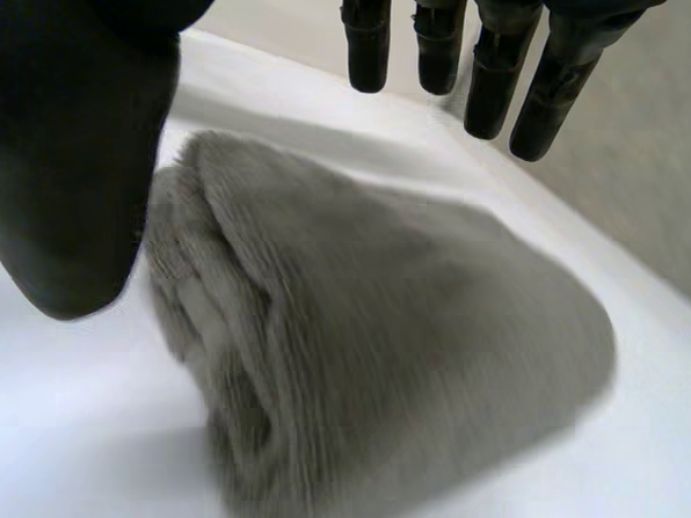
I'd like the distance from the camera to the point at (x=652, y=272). From the viewpoint of this photo, the point at (x=652, y=272) is 25.0 inches away.
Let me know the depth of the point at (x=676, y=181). In camera coordinates, the point at (x=676, y=181) has a depth of 24.3 inches.
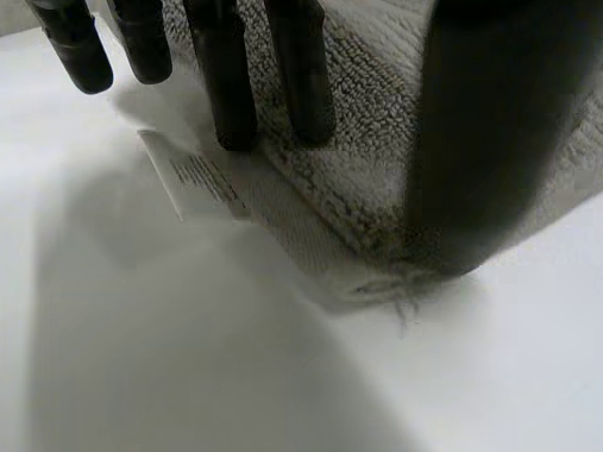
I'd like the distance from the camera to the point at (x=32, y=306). From the viewpoint of this photo, the point at (x=32, y=306) is 4.9 inches away.
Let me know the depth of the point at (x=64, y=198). In camera coordinates, the point at (x=64, y=198) has a depth of 6.5 inches.
